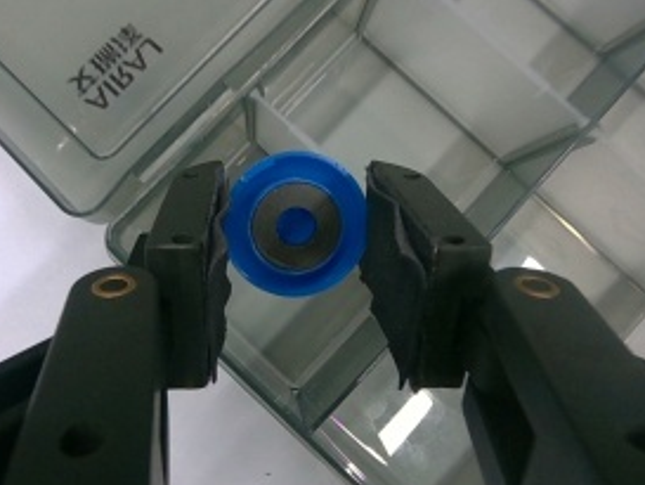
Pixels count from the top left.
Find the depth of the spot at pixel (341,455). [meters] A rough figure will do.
0.16 meters
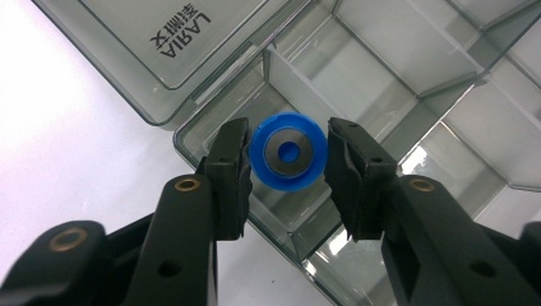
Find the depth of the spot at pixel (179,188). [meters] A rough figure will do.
0.07 meters
